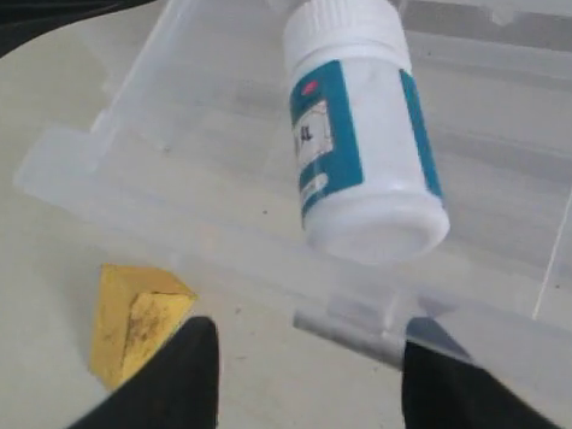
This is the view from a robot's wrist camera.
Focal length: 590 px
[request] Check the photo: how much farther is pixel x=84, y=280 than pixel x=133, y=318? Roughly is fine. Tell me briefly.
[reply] 8 cm more distance.
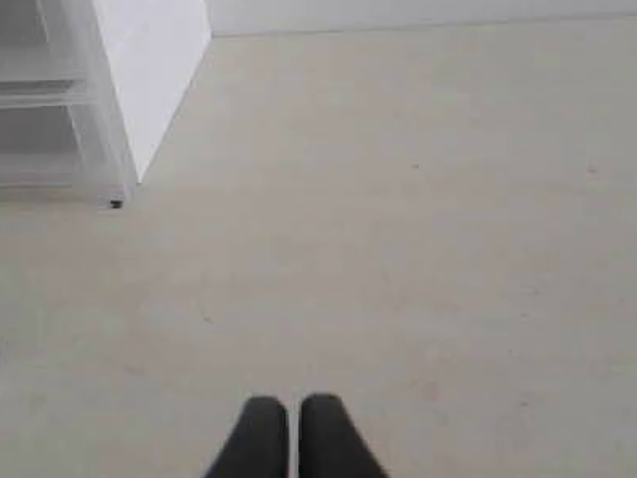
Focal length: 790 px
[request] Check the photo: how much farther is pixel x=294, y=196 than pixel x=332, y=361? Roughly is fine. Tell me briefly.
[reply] 12 cm more distance.
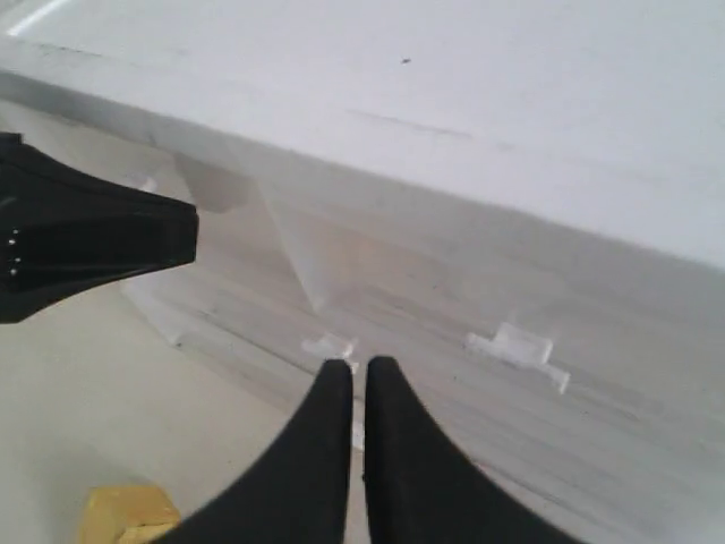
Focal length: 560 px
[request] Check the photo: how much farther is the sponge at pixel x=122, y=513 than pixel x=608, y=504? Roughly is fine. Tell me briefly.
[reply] 8 cm more distance.
